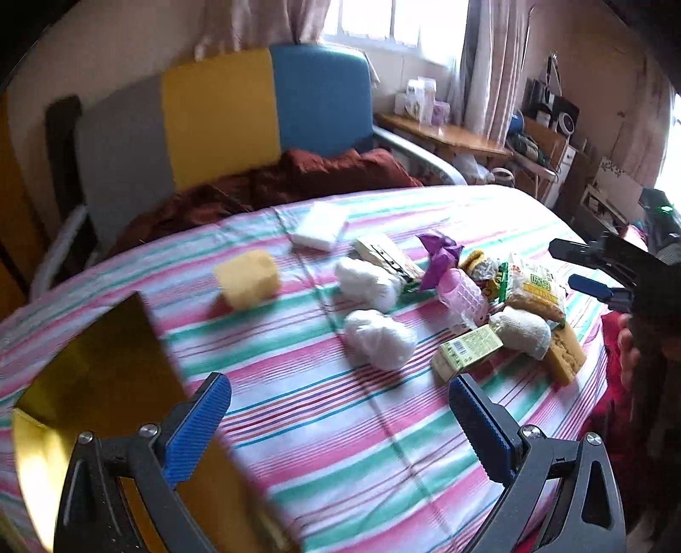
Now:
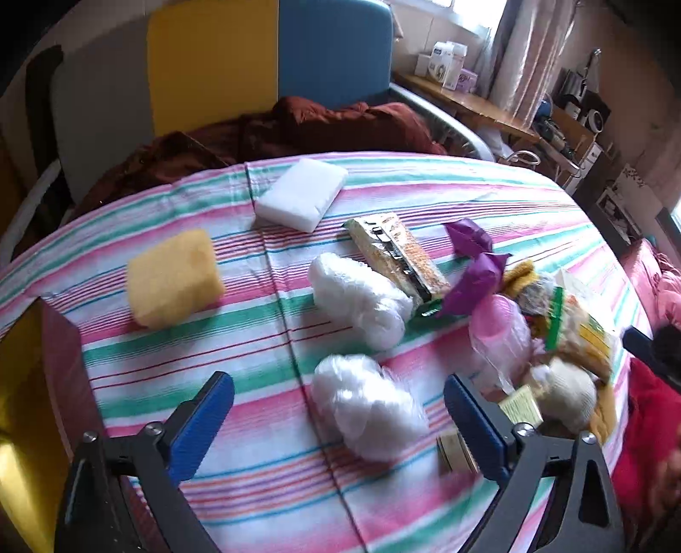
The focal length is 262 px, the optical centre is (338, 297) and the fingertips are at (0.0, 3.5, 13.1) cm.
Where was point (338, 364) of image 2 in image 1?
[359, 314]
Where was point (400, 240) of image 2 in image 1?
[390, 250]
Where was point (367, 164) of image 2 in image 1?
[362, 203]
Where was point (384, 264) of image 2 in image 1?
[380, 265]
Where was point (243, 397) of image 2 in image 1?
[300, 344]
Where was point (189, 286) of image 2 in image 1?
[262, 279]
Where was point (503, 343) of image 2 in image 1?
[459, 296]
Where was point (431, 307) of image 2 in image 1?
[413, 286]
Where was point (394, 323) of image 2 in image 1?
[389, 291]
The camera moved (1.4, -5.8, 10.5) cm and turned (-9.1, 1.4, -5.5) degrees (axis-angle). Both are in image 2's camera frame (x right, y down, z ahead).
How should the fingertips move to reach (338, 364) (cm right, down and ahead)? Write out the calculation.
In image 1: (359, 314)
Lens distortion: small
With the camera's turn undone = (359, 314) rotated by (9.1, -1.4, 5.5) degrees = (353, 274)
Parallax in y = 274 - 364 = -90 px
Pixels from centre = 274 - 297 = -23 px
Depth = (focal length * move down - pixels from centre * move ahead) / parallax = (262 * (-5.8) - (-23) * 10.5) / (-90) = (-1519.6 - (-241.5)) / (-90) = -1278.1 / (-90) = 14.2 cm
Right of the camera = (x - centre x) * depth / focal length = (338 - 338) * 14.2 / 262 = 0.0 cm
Down from the camera = (y - centre y) * depth / focal length = (364 - 297) * 14.2 / 262 = 3.6 cm
From the fingertips = (right, down, depth) - fingertips = (0.0, 3.6, 14.2) - (0.0, 3.5, 13.1) = (0.0, 0.1, 1.1) cm
Would the fingertips close on that exact spot? maybe
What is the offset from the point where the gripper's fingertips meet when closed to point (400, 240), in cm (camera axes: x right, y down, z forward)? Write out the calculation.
In image 1: (390, 250)
Lens distortion: small
With the camera's turn undone = (390, 250) rotated by (9.1, -1.4, 5.5) degrees = (392, 211)
Parallax in y = 211 - 240 = -29 px
Pixels from centre = 211 - 297 = -86 px
Depth = (focal length * move down - pixels from centre * move ahead) / parallax = (262 * (-5.8) - (-86) * 10.5) / (-29) = (-1519.6 - (-903)) / (-29) = -616.6 / (-29) = 21.3 cm
Right of the camera ~ 5.2 cm
Down from the camera ~ -4.8 cm
From the fingertips = (right, down, depth) - fingertips = (5.2, -4.8, 21.3) - (0.0, 3.5, 13.1) = (5.2, -8.3, 8.2) cm
Would the fingertips close on that exact spot? no
